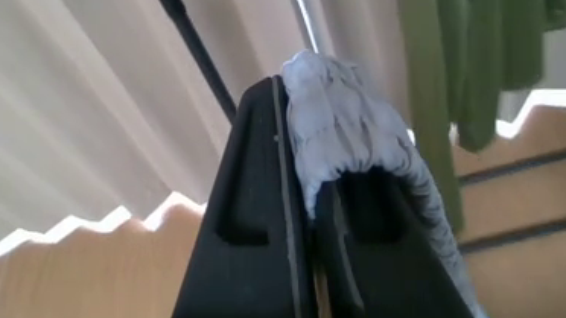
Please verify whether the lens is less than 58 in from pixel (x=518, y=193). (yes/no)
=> yes
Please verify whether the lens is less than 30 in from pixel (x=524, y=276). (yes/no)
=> no
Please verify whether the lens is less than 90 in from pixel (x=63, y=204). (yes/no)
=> yes
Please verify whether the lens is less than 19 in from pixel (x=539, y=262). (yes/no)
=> no
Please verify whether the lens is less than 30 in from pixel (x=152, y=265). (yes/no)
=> no
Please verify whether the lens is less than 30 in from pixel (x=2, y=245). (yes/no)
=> no
